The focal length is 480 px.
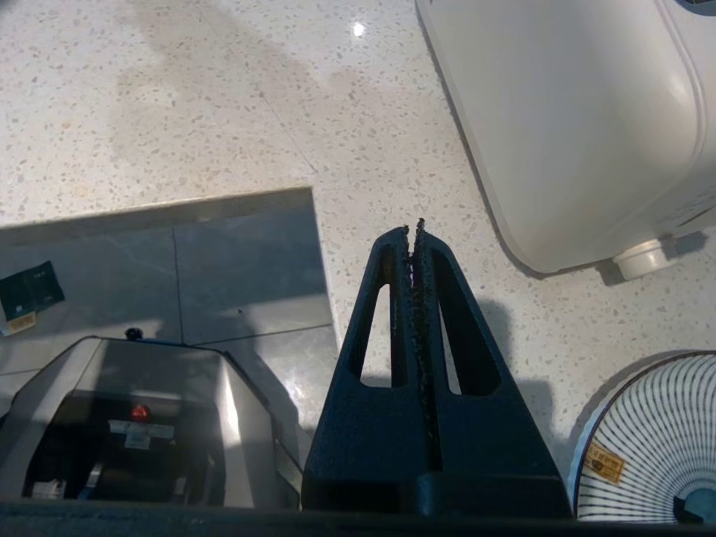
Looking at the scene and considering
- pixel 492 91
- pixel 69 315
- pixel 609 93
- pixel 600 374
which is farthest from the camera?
pixel 69 315

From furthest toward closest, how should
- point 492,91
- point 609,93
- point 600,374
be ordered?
point 600,374 → point 492,91 → point 609,93

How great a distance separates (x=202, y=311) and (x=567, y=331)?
3.066ft

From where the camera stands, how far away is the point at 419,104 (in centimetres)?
31.3

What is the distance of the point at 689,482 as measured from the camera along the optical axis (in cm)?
26.3

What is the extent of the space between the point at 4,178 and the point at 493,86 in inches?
11.28

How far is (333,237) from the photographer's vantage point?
0.290m

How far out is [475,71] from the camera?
251 mm

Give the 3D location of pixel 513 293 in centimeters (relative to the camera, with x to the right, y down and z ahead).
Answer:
(9.4, 1.5, 28.9)

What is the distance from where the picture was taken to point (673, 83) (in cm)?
14.7

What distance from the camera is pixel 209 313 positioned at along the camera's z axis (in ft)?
3.572

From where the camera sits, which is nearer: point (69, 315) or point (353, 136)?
point (353, 136)

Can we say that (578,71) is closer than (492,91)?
Yes

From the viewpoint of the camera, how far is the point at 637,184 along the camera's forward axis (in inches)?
6.86

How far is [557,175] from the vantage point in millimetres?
207

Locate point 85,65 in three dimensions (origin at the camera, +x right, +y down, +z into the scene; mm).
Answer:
(-175, -130, 310)

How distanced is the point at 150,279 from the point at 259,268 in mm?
247

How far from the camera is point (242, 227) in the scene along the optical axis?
1.166 m

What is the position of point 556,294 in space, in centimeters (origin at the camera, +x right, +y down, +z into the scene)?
(12.1, 1.6, 29.1)

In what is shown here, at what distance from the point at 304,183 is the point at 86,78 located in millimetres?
157

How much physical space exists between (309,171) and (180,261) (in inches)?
35.75

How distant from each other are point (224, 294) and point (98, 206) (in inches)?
32.81
